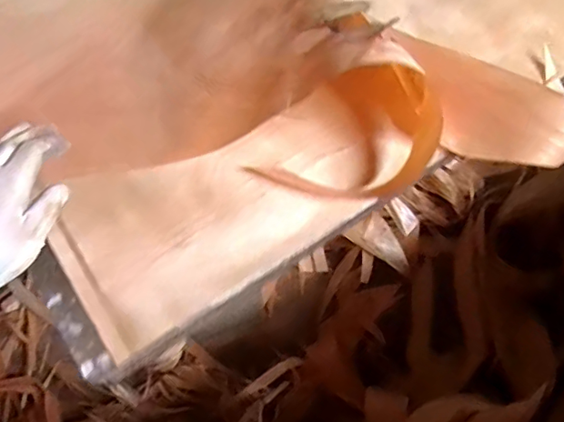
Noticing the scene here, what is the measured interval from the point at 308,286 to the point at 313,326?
0.341 ft

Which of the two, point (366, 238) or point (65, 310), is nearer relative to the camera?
point (65, 310)

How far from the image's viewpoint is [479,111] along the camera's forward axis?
2.121 feet

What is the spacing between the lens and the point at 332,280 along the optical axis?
4.525 ft

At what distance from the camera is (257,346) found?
1.319 meters

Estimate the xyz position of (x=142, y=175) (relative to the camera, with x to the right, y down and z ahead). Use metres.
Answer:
(-0.162, -0.041, 0.582)

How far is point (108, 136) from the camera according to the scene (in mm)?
606

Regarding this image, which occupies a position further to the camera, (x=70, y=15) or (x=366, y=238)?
(x=366, y=238)

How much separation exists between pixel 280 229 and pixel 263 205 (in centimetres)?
3.4

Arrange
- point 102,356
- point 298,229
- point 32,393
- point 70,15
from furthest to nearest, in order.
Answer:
point 32,393 → point 70,15 → point 298,229 → point 102,356

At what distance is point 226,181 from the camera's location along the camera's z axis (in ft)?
1.866

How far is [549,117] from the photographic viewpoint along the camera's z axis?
0.638 meters

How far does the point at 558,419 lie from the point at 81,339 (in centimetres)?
112.5

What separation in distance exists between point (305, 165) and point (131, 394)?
864mm

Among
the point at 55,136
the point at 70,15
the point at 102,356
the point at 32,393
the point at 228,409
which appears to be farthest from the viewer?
the point at 32,393

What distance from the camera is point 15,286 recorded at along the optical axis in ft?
4.089

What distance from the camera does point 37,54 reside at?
68.4cm

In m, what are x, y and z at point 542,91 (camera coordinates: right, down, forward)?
(0.313, -0.144, 0.632)

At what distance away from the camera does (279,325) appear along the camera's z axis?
1338mm

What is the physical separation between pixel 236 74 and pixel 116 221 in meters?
0.218

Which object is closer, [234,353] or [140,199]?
[140,199]

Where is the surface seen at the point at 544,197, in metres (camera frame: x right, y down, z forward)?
(0.700, -0.035, 1.400)

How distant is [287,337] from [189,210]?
0.859 meters
